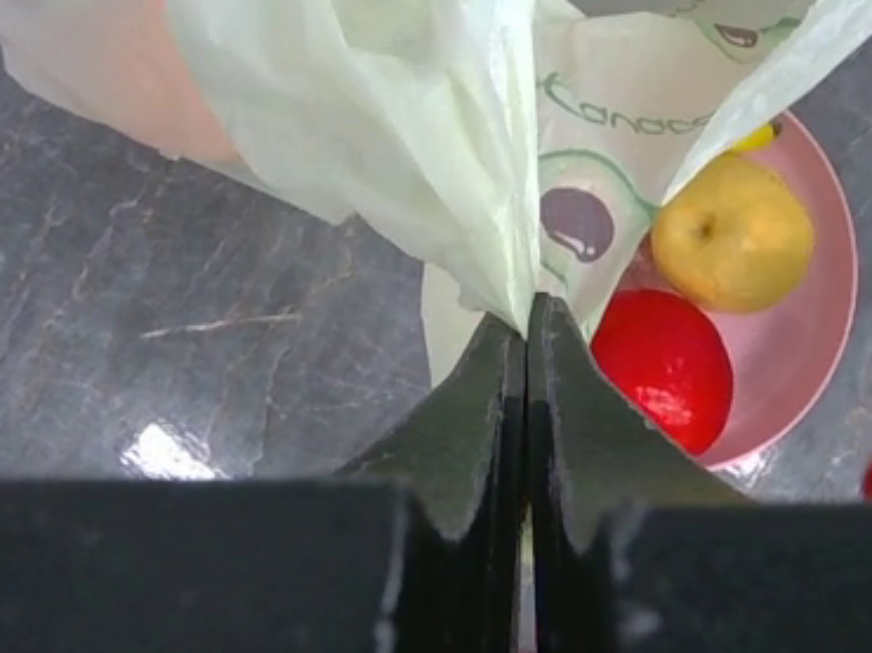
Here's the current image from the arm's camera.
If the goal is to move the gripper away from the pink plate near (785, 350), is the correct sideways direction left or right?
left
Is it true that advancing the gripper 40 cm would make its fingertips undershoot the pink plate near (785, 350)? (Y/N)
N.
